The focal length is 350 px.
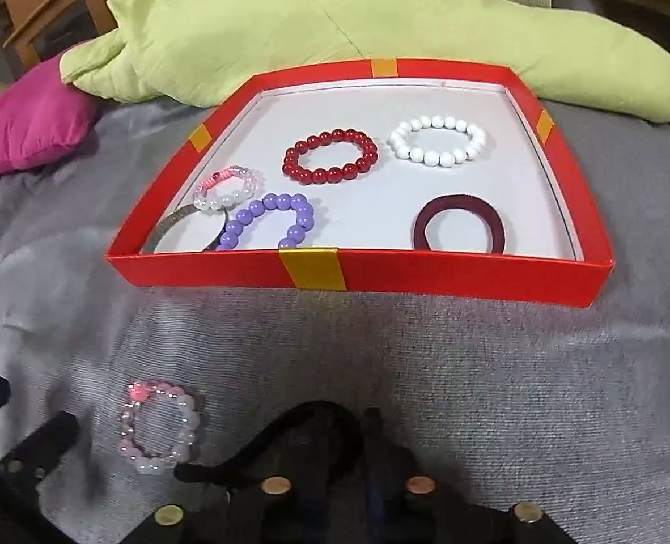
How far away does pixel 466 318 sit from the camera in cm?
13.8

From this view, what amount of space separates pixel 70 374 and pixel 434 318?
0.686 feet

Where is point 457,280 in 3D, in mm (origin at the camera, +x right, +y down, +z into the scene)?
(50, 2, 137)

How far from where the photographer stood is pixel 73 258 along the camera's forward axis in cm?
24.4

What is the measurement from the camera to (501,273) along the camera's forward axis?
0.419ft

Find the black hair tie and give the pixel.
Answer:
[281,441]

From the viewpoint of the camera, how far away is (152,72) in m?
0.34

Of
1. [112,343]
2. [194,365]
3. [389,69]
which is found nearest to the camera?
[194,365]

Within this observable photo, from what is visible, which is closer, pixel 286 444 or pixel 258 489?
pixel 258 489

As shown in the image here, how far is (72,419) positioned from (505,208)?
0.25m

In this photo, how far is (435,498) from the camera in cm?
6.4

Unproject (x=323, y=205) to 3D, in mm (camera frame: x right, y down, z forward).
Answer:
(-6, -38, 197)

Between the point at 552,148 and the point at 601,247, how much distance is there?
3.81 inches

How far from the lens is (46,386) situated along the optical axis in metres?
0.16

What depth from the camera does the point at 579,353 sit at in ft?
0.38

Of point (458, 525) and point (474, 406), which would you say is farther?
point (474, 406)

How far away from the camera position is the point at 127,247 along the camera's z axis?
197 mm

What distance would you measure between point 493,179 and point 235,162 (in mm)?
187
